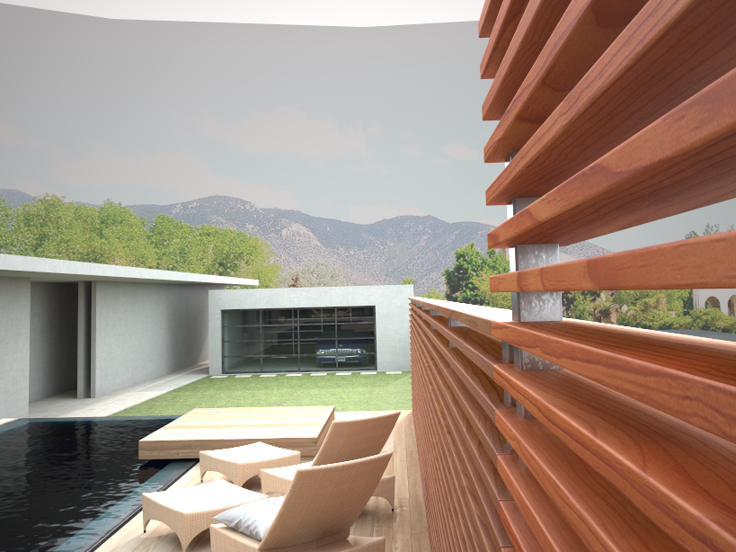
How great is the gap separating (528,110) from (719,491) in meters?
0.67

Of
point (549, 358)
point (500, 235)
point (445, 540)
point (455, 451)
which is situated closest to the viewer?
point (549, 358)

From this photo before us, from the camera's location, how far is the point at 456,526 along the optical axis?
2.91 meters

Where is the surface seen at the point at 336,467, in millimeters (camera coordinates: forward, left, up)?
(4746, 185, -1115)

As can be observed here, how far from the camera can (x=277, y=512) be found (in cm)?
521

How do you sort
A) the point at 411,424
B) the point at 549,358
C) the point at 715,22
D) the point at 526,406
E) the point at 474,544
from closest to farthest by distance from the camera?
the point at 715,22
the point at 549,358
the point at 526,406
the point at 474,544
the point at 411,424

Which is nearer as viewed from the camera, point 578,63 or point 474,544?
point 578,63

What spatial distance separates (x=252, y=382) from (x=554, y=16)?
23249 mm

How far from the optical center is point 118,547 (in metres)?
5.99

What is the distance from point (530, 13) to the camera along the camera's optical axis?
3.27 feet

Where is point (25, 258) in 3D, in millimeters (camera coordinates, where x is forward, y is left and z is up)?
(13400, 5793, 299)

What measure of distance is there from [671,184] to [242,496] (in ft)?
19.7

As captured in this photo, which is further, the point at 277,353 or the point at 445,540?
the point at 277,353

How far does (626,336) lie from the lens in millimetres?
926

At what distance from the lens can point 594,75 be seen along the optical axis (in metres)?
0.70

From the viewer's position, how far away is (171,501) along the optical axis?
6.18m

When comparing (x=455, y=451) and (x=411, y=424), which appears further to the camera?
(x=411, y=424)

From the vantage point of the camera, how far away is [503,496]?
1.59 m

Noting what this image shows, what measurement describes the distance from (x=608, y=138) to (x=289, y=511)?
4.24 metres

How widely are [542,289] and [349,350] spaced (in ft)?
83.8

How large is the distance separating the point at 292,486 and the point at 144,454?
4.89 m

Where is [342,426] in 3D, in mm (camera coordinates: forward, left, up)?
(6358, 199, -1177)

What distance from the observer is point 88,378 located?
824 inches
